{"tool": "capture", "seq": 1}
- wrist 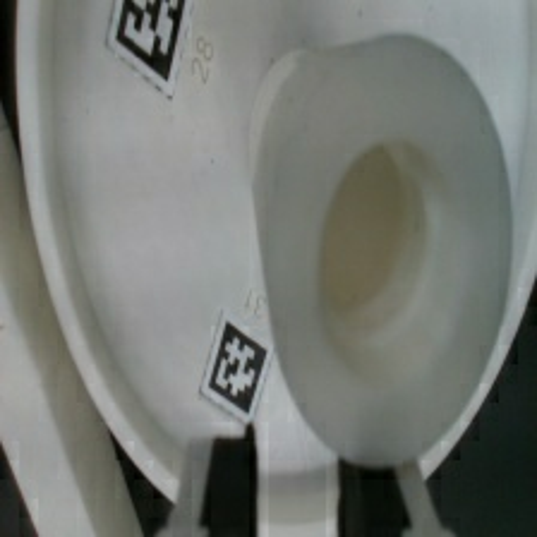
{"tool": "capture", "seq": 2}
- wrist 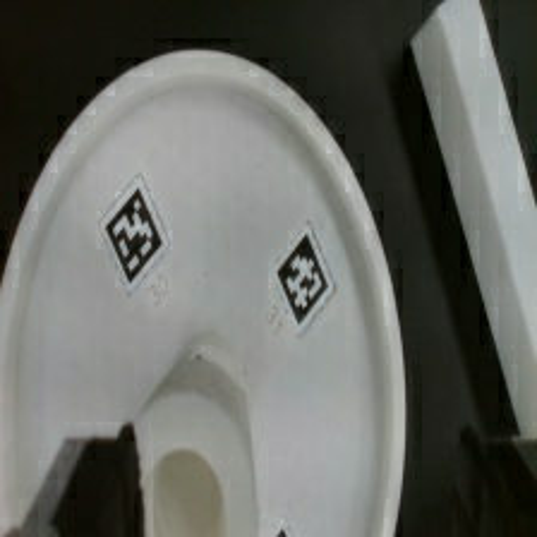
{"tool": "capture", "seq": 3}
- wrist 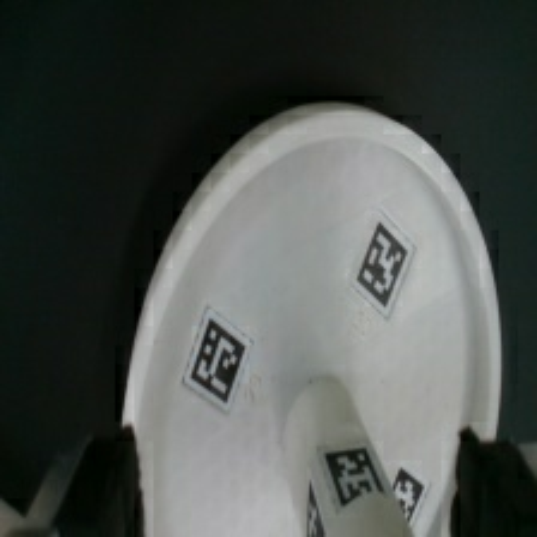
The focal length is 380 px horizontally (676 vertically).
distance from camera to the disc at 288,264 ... 0.18 m
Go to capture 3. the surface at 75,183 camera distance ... 0.16 m
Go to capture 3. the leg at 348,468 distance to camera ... 0.16 m
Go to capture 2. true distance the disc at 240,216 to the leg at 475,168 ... 0.12 m
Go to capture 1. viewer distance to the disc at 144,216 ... 0.16 m
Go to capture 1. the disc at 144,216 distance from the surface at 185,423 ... 0.06 m
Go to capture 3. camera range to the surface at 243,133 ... 0.17 m
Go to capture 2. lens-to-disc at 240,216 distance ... 0.20 m
